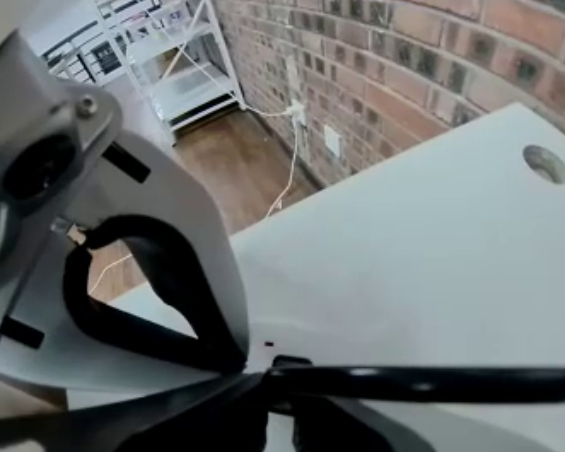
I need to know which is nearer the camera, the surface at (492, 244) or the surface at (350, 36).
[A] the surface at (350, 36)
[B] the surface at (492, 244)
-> B
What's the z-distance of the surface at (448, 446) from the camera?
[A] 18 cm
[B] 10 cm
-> B
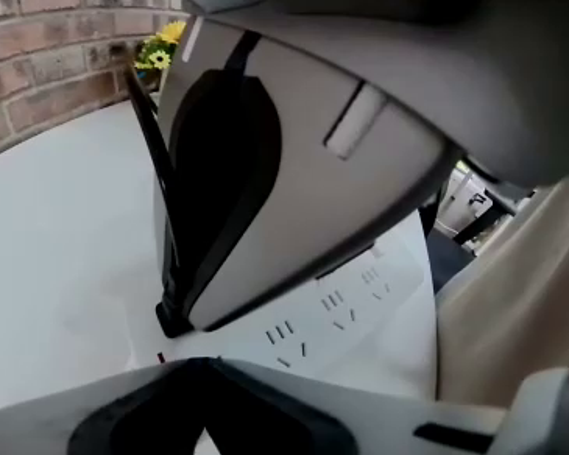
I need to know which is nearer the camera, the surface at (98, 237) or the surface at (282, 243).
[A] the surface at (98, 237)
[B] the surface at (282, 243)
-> B
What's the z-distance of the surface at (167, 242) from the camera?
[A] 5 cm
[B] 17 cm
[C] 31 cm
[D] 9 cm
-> D
